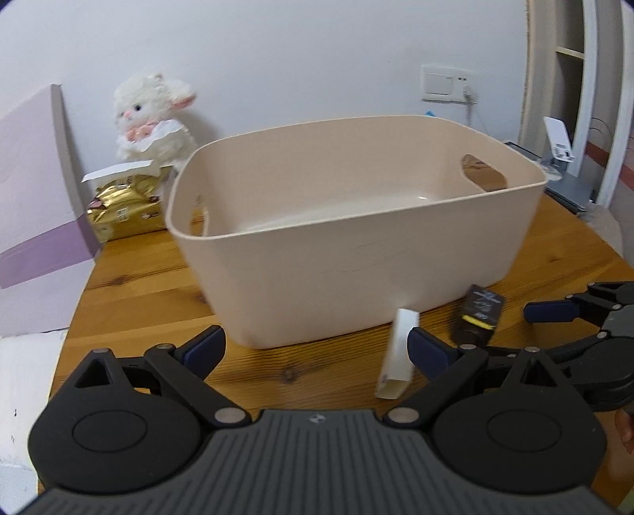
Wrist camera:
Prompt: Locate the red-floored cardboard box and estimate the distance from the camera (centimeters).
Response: red-floored cardboard box not found

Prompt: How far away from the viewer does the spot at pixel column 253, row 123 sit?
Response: approx. 54.5 centimetres

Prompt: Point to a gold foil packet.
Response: column 127, row 210

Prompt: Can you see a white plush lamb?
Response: yes

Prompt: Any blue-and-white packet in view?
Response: no

